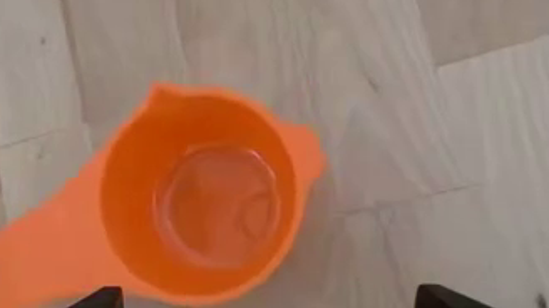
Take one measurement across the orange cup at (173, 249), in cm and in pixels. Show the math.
Real size ≈ 6.5 cm
Edges: (92, 158), (220, 302)
Apparent size = √((220 − 92)² + (302 − 158)²) = 193 px
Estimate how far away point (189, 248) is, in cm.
21.5
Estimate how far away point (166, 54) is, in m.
0.23
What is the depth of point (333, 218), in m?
0.21
